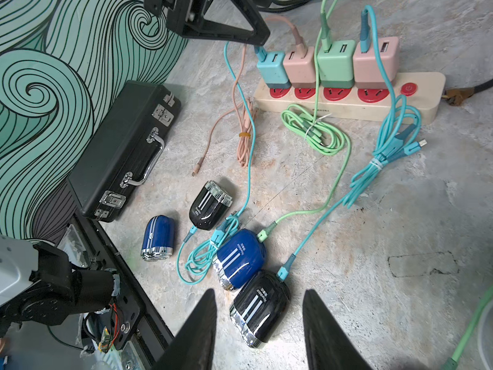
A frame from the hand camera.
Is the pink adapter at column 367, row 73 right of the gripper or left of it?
My answer: right.
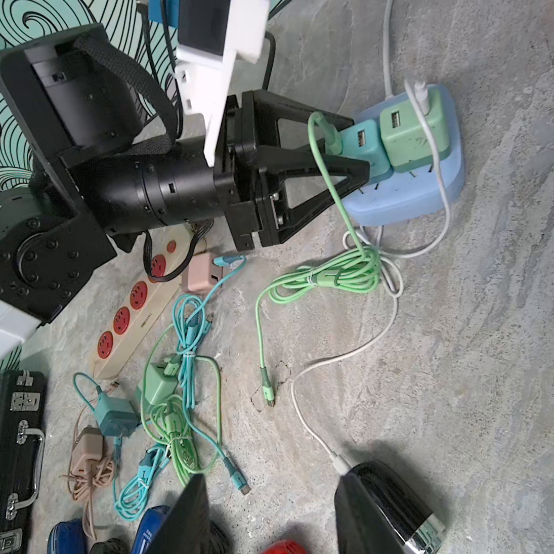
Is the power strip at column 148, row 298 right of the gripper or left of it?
My answer: left.
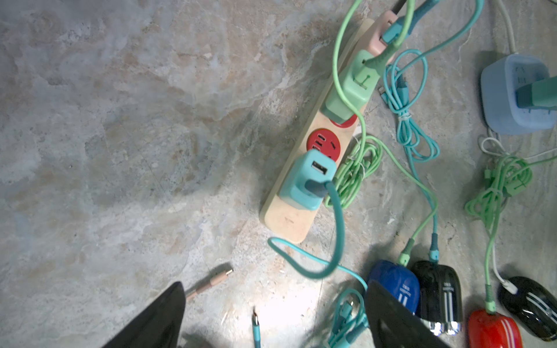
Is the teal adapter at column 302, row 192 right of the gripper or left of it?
My answer: right.
